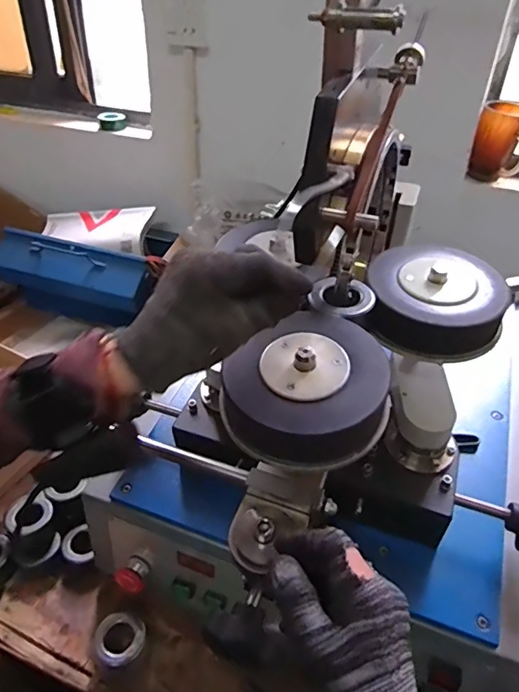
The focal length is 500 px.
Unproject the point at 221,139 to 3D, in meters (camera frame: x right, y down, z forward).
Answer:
(-0.099, -0.545, 1.309)

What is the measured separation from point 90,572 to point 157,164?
0.823m

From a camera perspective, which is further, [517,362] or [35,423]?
[517,362]

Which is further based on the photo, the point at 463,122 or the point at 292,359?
the point at 463,122

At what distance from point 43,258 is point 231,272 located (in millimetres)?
872

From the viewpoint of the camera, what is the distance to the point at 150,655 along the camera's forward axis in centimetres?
59.6

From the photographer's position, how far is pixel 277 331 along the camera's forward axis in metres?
0.421

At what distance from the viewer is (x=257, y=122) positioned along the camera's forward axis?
1.300m

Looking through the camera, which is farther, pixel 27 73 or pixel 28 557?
pixel 27 73

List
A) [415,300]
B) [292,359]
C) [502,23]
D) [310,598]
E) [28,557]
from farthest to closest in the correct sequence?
[502,23]
[28,557]
[415,300]
[292,359]
[310,598]

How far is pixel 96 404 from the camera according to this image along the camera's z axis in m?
0.315

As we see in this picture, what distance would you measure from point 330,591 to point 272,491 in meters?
0.137

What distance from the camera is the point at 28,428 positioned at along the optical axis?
321mm

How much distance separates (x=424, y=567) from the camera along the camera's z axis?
502mm

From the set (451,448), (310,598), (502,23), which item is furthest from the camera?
(502,23)

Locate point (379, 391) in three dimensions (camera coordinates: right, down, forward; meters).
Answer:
(0.091, 0.034, 0.374)

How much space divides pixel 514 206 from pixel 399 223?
1.201 ft

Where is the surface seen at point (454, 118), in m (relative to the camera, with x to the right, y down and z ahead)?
(0.336, -0.391, 0.851)

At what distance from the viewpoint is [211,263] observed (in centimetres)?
30.9

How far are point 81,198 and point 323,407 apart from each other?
3.389ft

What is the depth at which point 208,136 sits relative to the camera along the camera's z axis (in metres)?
1.298

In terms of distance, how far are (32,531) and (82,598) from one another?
0.359 feet

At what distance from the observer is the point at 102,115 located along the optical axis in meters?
1.139
